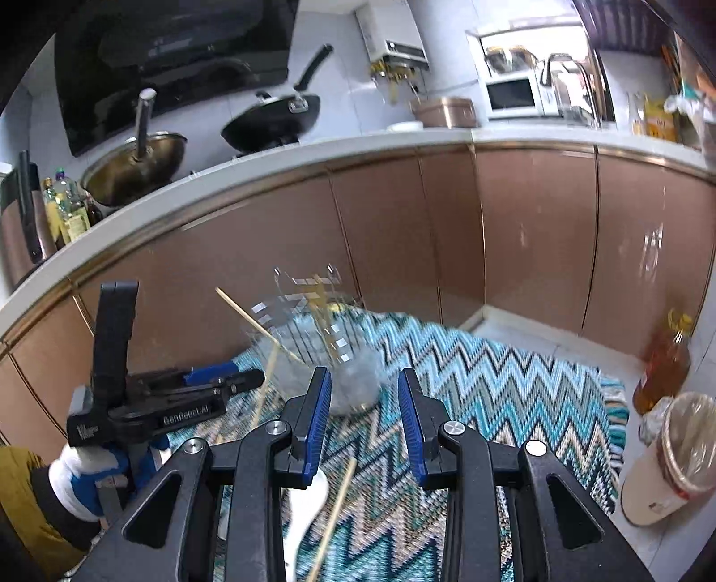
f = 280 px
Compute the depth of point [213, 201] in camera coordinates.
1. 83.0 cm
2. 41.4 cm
2. 41.4 cm

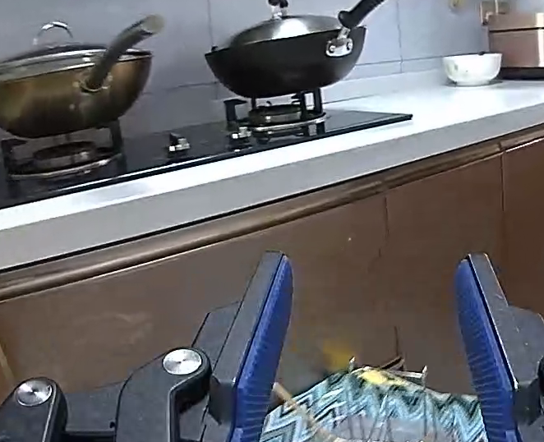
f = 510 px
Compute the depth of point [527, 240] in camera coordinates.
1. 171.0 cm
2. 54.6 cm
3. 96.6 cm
3. 96.6 cm

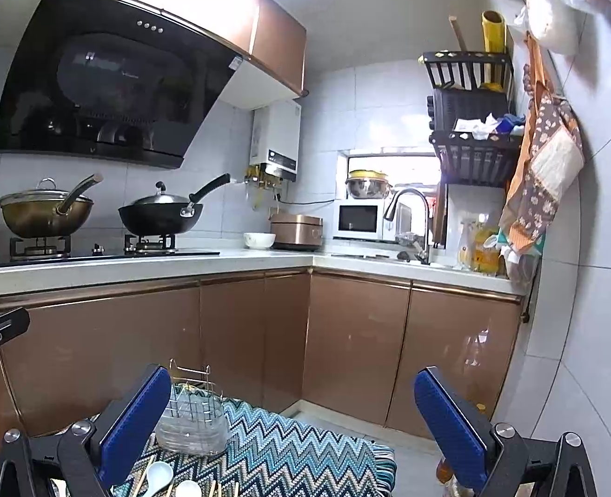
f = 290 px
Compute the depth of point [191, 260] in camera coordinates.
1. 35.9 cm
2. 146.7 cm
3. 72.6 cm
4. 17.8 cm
3. 72.6 cm

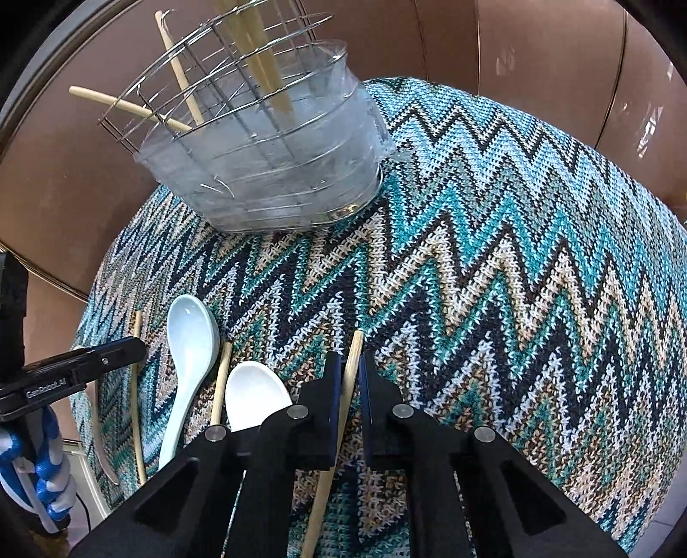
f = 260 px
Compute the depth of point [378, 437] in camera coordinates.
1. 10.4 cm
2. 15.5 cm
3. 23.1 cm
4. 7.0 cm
4. 7.0 cm

